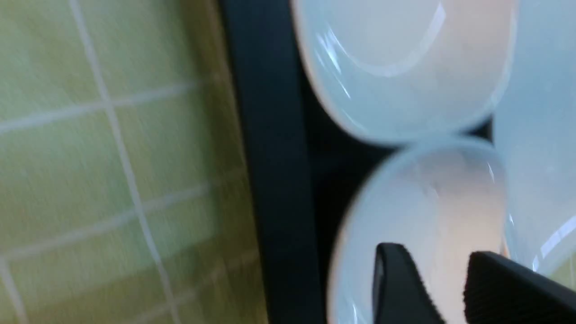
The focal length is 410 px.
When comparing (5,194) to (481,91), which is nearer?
(5,194)

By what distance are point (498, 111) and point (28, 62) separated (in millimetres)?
245

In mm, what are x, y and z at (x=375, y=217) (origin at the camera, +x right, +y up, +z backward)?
(43, -25, -205)

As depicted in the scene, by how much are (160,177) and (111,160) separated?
1.9 cm

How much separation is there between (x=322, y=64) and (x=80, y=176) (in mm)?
103

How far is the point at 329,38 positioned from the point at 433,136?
70 millimetres

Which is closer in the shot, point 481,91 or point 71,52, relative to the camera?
point 71,52

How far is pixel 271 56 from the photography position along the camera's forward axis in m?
0.145

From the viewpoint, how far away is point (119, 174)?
0.155m

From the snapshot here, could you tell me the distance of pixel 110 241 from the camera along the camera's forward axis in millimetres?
156

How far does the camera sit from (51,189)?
0.143 meters

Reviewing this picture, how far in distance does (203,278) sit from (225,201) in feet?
0.119

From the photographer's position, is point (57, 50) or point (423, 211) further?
point (423, 211)

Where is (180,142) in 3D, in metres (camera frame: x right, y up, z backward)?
(-0.044, 0.010, -0.163)

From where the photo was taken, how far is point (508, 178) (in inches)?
10.64

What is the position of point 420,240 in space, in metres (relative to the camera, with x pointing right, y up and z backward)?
(0.073, -0.041, -0.229)

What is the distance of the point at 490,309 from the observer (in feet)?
0.342

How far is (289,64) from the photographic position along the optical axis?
0.149 meters

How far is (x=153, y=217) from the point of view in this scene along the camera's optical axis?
6.46 inches

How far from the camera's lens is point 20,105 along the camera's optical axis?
135 mm

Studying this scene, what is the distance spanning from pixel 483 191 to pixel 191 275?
157 millimetres
